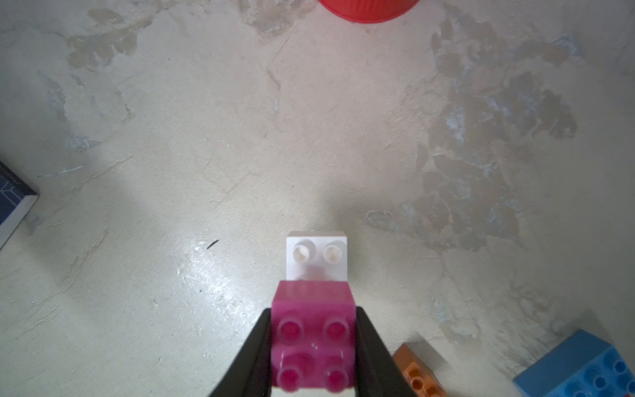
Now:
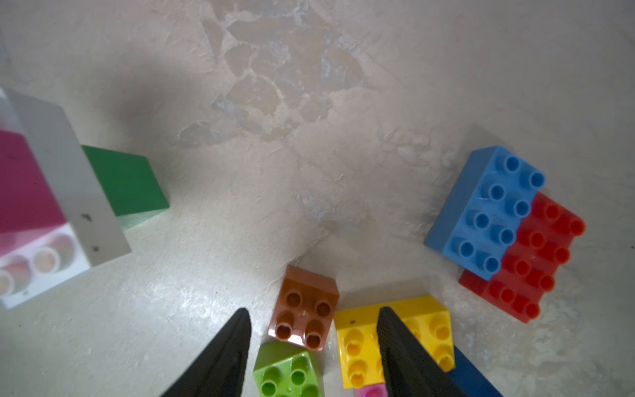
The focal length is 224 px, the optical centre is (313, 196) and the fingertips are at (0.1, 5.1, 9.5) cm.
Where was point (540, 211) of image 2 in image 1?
out of view
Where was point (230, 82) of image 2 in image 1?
[418, 194]
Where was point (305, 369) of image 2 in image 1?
out of view
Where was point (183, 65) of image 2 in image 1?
[391, 168]
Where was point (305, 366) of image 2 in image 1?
out of view
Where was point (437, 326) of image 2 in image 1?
out of view
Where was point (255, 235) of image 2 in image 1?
[389, 310]
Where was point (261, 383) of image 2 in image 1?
out of view
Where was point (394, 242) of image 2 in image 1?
[490, 367]
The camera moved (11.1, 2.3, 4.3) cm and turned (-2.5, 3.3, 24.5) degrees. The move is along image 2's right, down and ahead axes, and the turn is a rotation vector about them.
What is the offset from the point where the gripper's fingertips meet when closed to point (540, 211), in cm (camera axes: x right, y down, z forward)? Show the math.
Same point in image 1: out of view, so can't triangulate
Depth ≈ 12.1 cm
Right of the camera = (x − centre x) × depth / focal length = (540 − 313) × 12.1 / 224 = 12.3 cm
Down from the camera = (y − centre y) × depth / focal length = (211 − 196) × 12.1 / 224 = 0.8 cm
Offset = (right, down, depth) − fingertips = (12.3, 0.8, 12.1) − (0.1, 5.1, 9.5) = (12.2, -4.3, 2.6) cm
If I closed now, would that point be between the fingertips? no
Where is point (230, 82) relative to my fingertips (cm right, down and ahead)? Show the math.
Same point in image 1: (418, 194)
Lens distortion: small
Without the rotation = (418, 194) rotated by (2.5, -3.3, -24.5) degrees = (392, 145)
Shift in x = 392 − 230 = 162 px
Pixels from centre = 392 − 313 = 79 px
Depth = (focal length × move right − pixels from centre × move ahead) / shift = (224 × 11.1 − 79 × 4.3) / 162 = (2486.4 − 339.7) / 162 = 2146.7 / 162 = 13.3 cm
Right of the camera ≈ -5.0 cm
Down from the camera ≈ -6.3 cm
Offset = (right, down, depth) − fingertips = (-5.0, -6.3, 13.3) − (0.1, 5.1, 9.5) = (-5.1, -11.4, 3.8) cm
If I closed now, would that point be between the fingertips? no
